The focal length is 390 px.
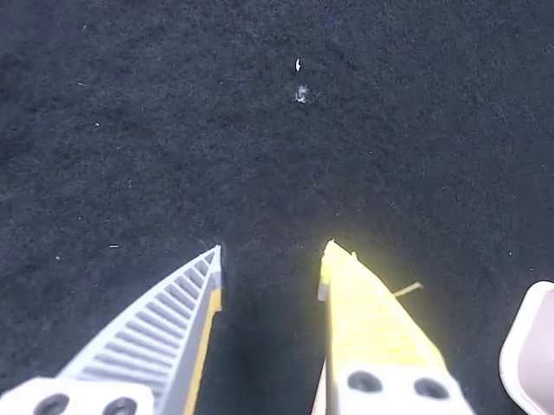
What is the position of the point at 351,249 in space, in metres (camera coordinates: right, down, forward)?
(0.040, 0.023, 0.188)

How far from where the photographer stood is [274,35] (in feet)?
0.664

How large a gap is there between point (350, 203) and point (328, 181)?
15 mm

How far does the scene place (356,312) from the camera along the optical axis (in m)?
0.101

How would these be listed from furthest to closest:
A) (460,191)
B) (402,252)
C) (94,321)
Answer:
(460,191) → (402,252) → (94,321)

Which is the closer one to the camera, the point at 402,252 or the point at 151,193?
the point at 151,193

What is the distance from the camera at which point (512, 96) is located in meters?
0.257

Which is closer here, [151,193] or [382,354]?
[382,354]

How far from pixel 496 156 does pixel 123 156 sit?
212 mm

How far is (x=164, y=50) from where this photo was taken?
7.06 inches

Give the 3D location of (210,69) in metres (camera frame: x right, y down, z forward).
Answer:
(-0.026, -0.062, 0.185)

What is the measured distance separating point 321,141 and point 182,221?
81 millimetres

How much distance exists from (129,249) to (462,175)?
18.3cm

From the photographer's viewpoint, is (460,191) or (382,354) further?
(460,191)

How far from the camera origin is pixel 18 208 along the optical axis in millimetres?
145

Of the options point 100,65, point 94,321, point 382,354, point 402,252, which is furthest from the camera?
point 402,252

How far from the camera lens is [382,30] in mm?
231

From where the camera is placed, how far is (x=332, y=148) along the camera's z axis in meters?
0.199

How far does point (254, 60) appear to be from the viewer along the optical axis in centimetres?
19.5

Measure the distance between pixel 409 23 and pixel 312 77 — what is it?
0.279 ft

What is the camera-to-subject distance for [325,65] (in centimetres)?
21.0

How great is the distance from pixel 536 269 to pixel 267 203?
0.165m

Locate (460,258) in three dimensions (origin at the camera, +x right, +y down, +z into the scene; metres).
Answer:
(0.102, 0.030, 0.209)
